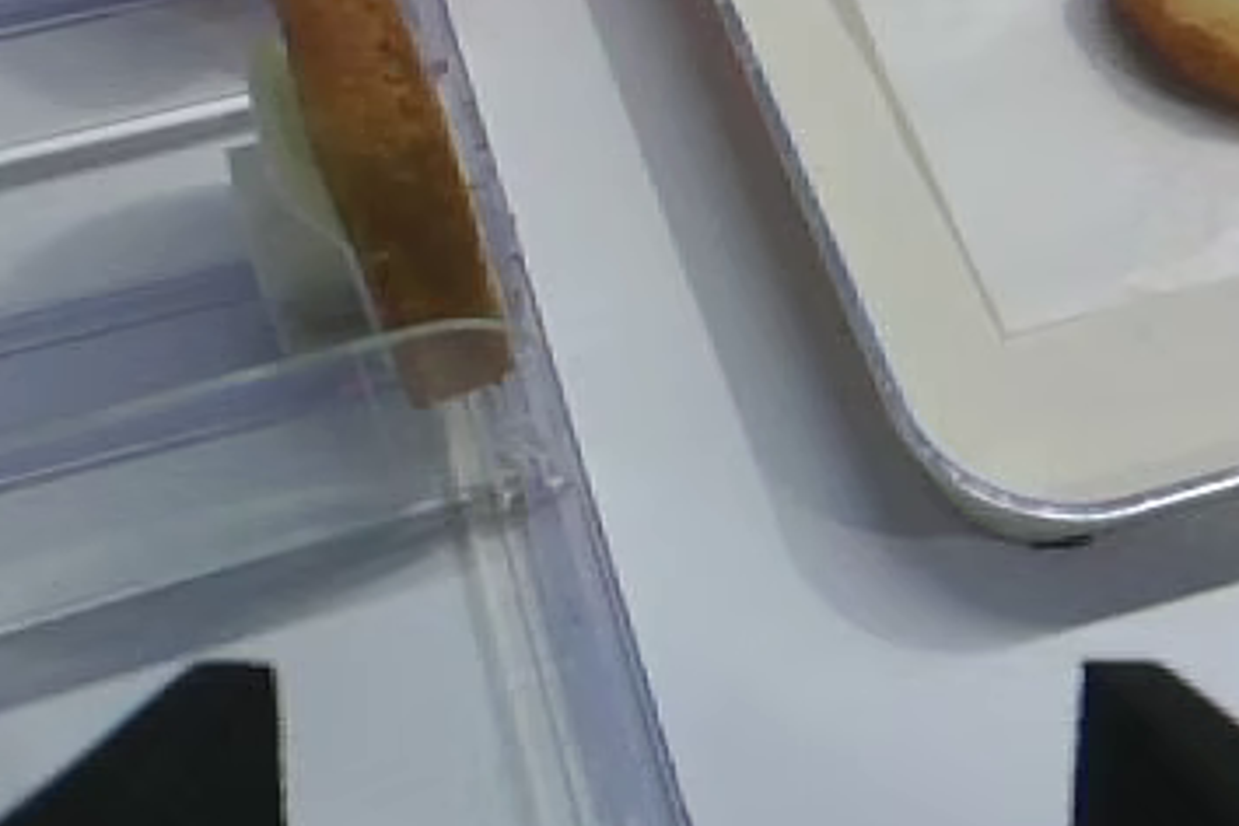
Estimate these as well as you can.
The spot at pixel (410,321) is 57 mm above the tabletop.
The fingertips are 158 mm off the tabletop.
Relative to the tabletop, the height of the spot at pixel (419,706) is 0 mm.
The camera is 275 mm above the tabletop.
